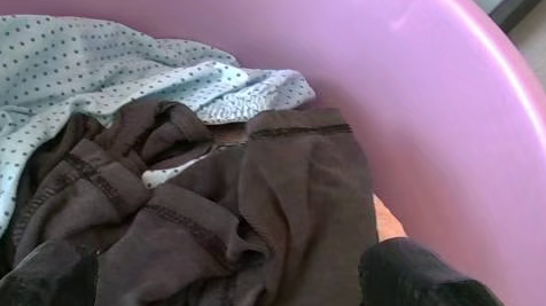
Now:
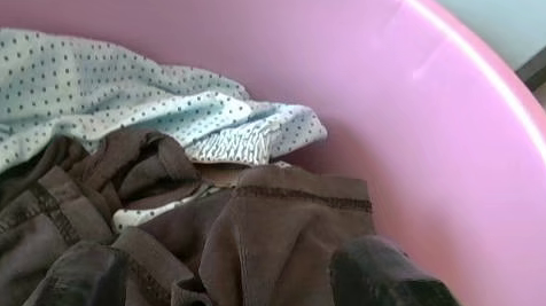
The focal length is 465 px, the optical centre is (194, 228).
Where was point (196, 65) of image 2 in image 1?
[190, 38]
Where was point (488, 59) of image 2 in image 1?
[460, 4]
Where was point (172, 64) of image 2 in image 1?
[167, 38]
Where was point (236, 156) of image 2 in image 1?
[243, 115]
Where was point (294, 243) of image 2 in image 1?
[311, 182]
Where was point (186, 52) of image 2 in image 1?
[180, 25]
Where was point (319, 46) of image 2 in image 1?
[305, 8]
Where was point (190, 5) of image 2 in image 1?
out of view
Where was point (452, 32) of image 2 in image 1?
out of view
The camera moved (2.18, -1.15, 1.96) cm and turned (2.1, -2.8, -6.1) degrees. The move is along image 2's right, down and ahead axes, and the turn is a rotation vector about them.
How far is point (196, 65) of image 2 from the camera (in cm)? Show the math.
Match in image 1: (190, 38)
Lens distortion: small
Without the rotation = (190, 38) rotated by (-2.1, 2.8, 6.1) degrees = (232, 59)
Disparity in x = 232 - 196 = 36 px
Pixels from centre = 232 - 194 = 38 px
Depth = (focal length * move right - pixels from centre * move ahead) / disparity = (465 * 2.18 - 38 * 1.96) / 36 = (1013.7 - 74.48) / 36 = 939.22 / 36 = 26.1 cm
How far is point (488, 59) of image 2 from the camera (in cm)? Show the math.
Match in image 1: (460, 4)
Lens distortion: small
Without the rotation = (460, 4) rotated by (-2.1, 2.8, 6.1) degrees = (508, 49)
Disparity in x = 508 - 488 = 20 px
Pixels from centre = 508 - 194 = 314 px
Depth = (focal length * move right - pixels from centre * move ahead) / disparity = (465 * 2.18 - 314 * 1.96) / 20 = (1013.7 - 615.44) / 20 = 398.26 / 20 = 19.9 cm
